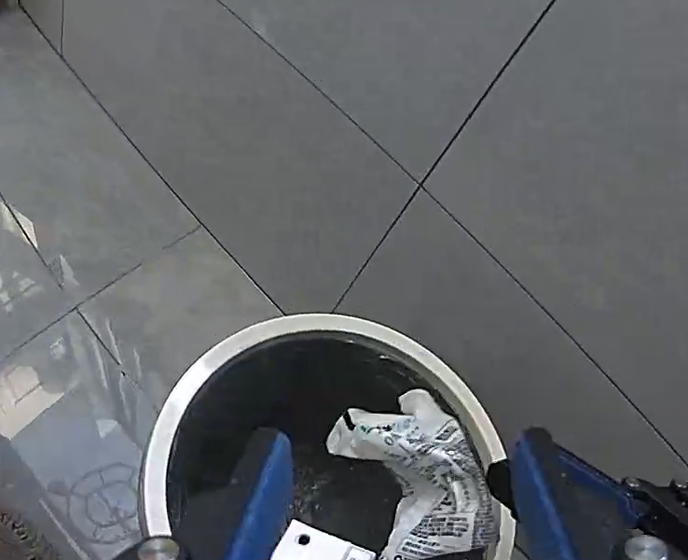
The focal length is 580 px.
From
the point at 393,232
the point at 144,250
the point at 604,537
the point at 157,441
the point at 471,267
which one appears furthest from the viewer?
the point at 144,250

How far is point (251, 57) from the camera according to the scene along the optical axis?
0.497m

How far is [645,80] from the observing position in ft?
0.915

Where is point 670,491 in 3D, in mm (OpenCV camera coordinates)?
(147, 97, 218)

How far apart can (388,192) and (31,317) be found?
0.428m

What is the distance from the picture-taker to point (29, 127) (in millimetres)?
703

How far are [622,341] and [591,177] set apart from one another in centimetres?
13.1

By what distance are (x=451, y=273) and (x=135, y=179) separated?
0.464 meters

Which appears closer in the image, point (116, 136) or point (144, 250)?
point (144, 250)

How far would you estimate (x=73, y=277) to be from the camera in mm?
628

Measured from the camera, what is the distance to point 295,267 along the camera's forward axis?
628mm

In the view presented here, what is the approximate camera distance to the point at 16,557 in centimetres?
45.8

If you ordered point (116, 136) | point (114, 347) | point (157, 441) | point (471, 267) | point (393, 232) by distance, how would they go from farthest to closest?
point (116, 136) > point (114, 347) > point (393, 232) > point (471, 267) > point (157, 441)

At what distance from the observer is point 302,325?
39.1 cm

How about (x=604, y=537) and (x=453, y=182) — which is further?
(x=453, y=182)

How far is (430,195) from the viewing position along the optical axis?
0.443 m

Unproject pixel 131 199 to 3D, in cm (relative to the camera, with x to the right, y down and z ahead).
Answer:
(-27.7, -10.5, 70.6)

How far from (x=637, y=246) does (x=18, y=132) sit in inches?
30.10

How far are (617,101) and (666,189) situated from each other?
0.061 m

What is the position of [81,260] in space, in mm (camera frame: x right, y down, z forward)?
(-319, -24, 643)

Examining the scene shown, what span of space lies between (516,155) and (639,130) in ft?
0.301

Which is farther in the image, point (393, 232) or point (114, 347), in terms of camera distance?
point (114, 347)

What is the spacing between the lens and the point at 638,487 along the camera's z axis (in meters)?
0.213
